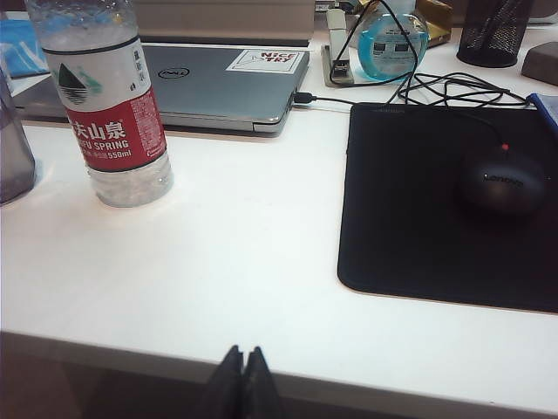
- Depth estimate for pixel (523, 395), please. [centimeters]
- Approximately 19.8 centimeters.
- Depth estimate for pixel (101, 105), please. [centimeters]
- Approximately 27.3 centimeters.
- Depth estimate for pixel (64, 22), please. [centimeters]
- Approximately 24.1 centimeters.
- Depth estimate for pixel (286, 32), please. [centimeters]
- Approximately 72.2 centimeters.
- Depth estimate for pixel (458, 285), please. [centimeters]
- Approximately 25.1 centimeters.
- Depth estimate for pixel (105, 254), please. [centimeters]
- Approximately 28.7 centimeters.
